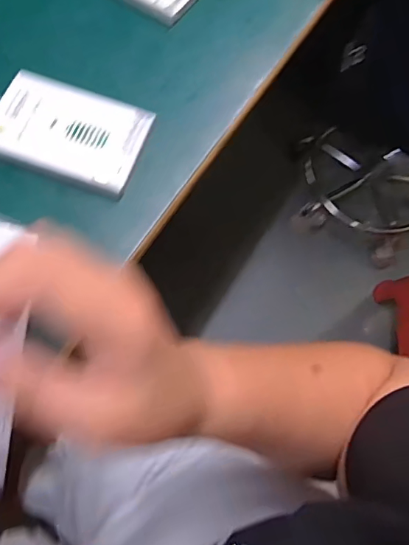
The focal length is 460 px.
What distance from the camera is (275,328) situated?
3.813ft

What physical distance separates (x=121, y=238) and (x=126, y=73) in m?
0.165

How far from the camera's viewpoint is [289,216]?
46.09 inches

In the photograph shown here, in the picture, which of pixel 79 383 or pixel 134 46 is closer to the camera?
pixel 79 383

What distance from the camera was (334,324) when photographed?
1246mm

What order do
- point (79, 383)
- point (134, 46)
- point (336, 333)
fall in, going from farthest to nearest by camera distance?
point (336, 333), point (134, 46), point (79, 383)

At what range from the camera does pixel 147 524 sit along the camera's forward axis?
1.222ft

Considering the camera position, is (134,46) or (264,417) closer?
(264,417)

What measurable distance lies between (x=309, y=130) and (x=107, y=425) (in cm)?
100.6

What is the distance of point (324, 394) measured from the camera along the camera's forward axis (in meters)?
0.299

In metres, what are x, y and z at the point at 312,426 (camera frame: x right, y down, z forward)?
(0.057, 0.084, 0.290)

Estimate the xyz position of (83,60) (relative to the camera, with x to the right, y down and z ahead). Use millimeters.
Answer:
(-117, -206, 415)

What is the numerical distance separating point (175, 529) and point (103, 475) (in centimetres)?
10.5

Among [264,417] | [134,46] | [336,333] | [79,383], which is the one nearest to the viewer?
[79,383]

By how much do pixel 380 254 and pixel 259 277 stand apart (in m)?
0.286

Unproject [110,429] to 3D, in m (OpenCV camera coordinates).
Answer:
(-0.038, 0.060, 0.186)

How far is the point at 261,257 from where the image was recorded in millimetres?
1129

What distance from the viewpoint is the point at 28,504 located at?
45.2 cm

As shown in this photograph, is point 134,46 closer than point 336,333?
Yes

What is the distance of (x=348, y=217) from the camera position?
45.42 inches

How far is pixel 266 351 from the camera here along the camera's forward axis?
288 millimetres

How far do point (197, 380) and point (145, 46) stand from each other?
13.53 inches

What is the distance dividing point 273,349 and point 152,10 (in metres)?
0.349
